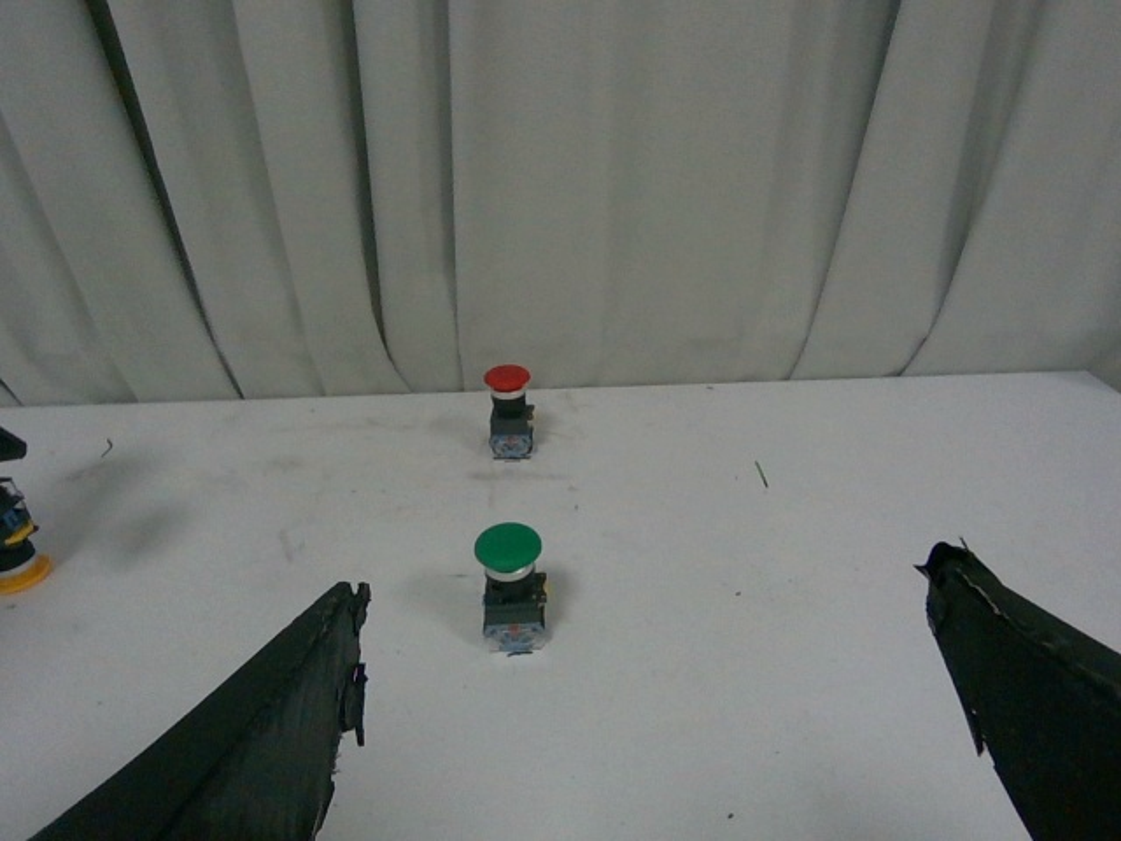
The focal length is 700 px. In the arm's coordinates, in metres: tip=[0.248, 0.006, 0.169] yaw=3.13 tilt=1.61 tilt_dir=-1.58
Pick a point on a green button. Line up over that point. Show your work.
Green button: at (507, 586)
Spot straight below the gripper: below the picture
Error right in the picture ~ -0.046 m
Error up in the picture ~ 0.229 m
Picture right, in the arm's axes = (cos(yaw), sin(yaw)) = (cos(3.13), sin(3.13)) = (-1.000, 0.012)
Picture up, in the arm's axes = (-sin(yaw), cos(yaw)) = (-0.012, -1.000)
Move = error right * picture right + error up * picture up = -0.046 * (-1.000, 0.012) + 0.229 * (-0.012, -1.000) = (0.043, -0.230) m
Target = tip + move = (0.248, 0.006) + (0.043, -0.230) = (0.291, -0.224) m
Length of the move = sqrt(0.043**2 + (-0.230)**2) = 0.234 m
Lined up already (within 0.02 m)? 0.234 >= 0.02, so no
